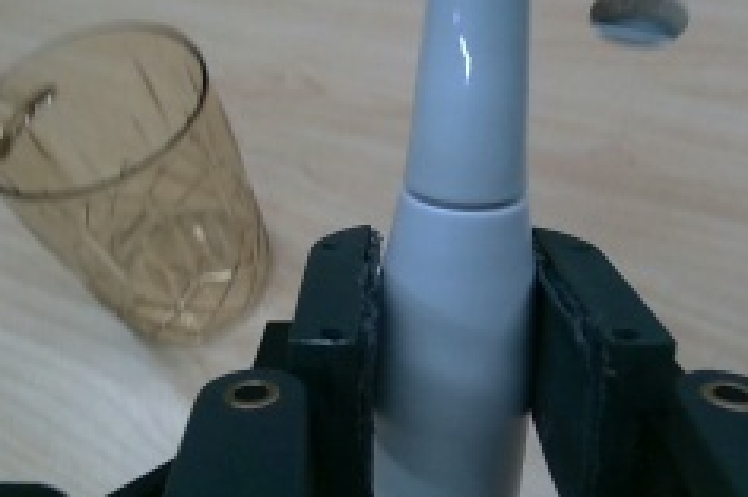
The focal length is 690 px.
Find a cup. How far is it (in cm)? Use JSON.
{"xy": [93, 137], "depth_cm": 26.7}
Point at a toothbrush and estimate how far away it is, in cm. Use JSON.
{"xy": [457, 276], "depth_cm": 8.7}
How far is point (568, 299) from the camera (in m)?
0.086
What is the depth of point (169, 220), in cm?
22.1
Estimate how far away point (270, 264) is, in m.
0.294
